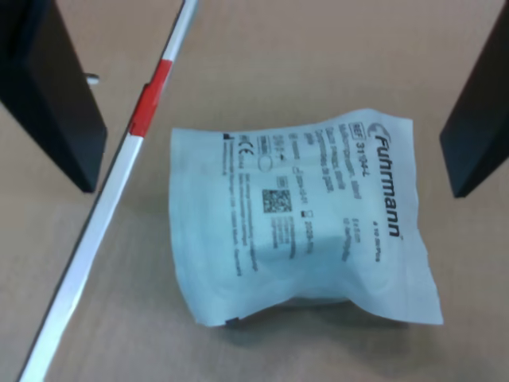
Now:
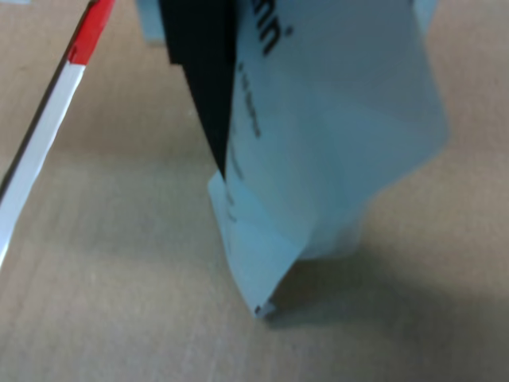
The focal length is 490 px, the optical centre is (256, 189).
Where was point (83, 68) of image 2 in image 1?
[141, 139]
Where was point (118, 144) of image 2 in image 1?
[168, 201]
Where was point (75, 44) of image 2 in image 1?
[134, 120]
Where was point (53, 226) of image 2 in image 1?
[122, 265]
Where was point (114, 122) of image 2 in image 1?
[165, 183]
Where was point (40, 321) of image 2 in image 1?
[115, 336]
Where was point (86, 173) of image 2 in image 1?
[145, 224]
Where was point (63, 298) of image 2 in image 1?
[131, 319]
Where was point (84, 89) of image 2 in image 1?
[142, 157]
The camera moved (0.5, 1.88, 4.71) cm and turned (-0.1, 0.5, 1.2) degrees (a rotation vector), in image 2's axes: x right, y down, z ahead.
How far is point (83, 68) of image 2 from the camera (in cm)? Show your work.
Same point in image 1: (141, 139)
Lens distortion: small
Without the rotation = (141, 139) rotated by (0.1, -0.5, -1.2) degrees = (135, 140)
Parallax in y = 140 - 68 = 72 px
Pixels from centre = 140 - 189 = -49 px
Depth = (focal length · move down - pixels from centre · move ahead) / parallax = (490 · 1.88 - (-49) · 4.71) / 72 = (921.2 - (-230.79)) / 72 = 1151.99 / 72 = 16.0 cm
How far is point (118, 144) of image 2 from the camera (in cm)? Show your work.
Same point in image 1: (168, 201)
Lens distortion: small
Without the rotation = (168, 201) rotated by (0.1, -0.5, -1.2) degrees = (164, 202)
Parallax in y = 202 - 144 = 58 px
Pixels from centre = 202 - 189 = 13 px
Depth = (focal length · move down - pixels from centre · move ahead) / parallax = (490 · 1.88 - 13 · 4.71) / 58 = (921.2 - 61.23) / 58 = 859.97 / 58 = 14.8 cm
